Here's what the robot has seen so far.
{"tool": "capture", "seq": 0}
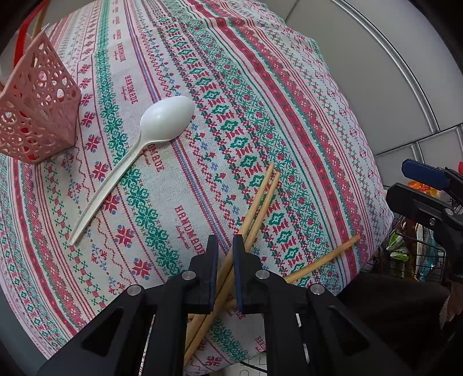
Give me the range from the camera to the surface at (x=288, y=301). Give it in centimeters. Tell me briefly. Approximately 6.0cm.
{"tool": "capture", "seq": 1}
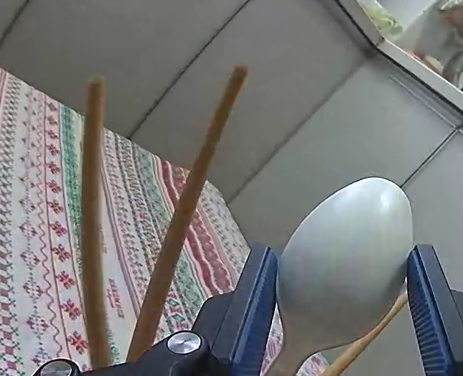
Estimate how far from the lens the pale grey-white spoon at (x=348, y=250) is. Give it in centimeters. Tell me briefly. Roughly 11.3cm.
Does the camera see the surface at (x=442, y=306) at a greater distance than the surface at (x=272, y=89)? Nope
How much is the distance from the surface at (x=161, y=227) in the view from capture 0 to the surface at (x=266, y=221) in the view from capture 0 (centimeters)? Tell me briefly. About 8.4cm apart.
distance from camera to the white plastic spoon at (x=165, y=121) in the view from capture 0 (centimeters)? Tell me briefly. 12.2cm or so.
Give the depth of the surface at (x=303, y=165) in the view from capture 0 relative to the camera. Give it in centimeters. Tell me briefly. About 15.8cm from the camera.
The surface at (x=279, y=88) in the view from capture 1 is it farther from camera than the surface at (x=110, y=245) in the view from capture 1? Yep
